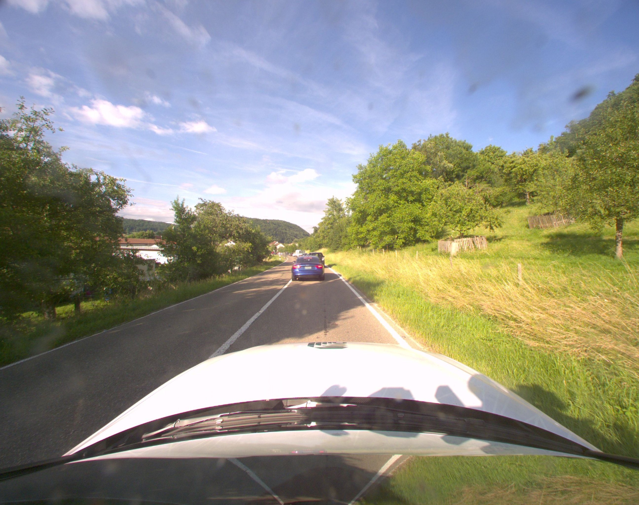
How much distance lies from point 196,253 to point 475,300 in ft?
44.0

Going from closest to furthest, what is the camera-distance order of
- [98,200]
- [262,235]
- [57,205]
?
[57,205] < [98,200] < [262,235]

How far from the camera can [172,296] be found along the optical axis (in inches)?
304

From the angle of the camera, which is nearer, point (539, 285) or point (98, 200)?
point (539, 285)

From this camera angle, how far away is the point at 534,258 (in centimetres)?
1068

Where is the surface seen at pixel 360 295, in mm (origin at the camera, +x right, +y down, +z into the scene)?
(1300, 1559, 8517)

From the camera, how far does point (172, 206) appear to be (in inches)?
549

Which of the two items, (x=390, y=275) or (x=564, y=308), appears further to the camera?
(x=390, y=275)

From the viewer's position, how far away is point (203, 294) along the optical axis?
940cm

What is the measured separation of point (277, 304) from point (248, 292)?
8.54ft

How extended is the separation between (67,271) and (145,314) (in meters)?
1.93

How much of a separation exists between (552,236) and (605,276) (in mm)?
10693

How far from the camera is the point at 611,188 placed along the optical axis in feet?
25.2

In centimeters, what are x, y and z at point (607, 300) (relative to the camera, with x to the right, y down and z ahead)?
(570, 98, 481)

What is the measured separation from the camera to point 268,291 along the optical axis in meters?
9.83

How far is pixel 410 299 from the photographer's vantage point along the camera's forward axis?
647 centimetres

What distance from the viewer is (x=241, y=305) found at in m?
7.05

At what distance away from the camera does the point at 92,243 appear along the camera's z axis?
11.2 metres

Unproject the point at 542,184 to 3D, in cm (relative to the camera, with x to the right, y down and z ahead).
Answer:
(1676, -508, 1835)

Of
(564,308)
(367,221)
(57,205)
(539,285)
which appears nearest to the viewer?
(564,308)

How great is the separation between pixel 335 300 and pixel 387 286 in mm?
2745

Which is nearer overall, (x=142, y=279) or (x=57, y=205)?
(x=57, y=205)

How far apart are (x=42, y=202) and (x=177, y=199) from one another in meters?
8.72
